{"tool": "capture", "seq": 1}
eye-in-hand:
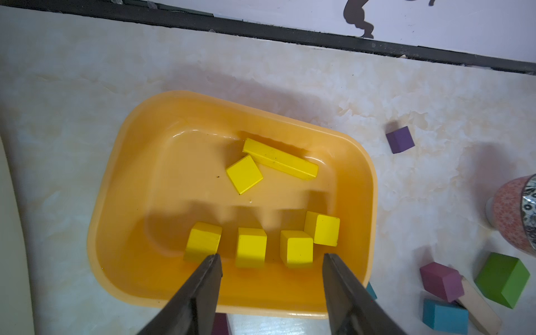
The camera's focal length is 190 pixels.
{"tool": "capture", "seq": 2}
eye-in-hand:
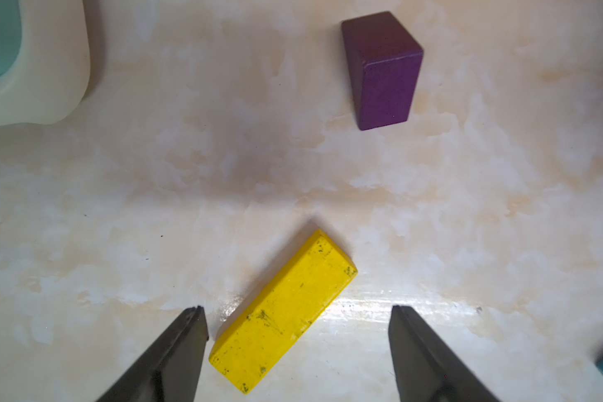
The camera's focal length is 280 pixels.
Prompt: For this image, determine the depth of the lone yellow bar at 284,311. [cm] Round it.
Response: I'd estimate 15 centimetres.

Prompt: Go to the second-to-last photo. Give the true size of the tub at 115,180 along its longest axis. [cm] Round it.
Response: Approximately 25 centimetres.

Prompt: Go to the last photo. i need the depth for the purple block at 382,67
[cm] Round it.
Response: Estimated at 13 centimetres.

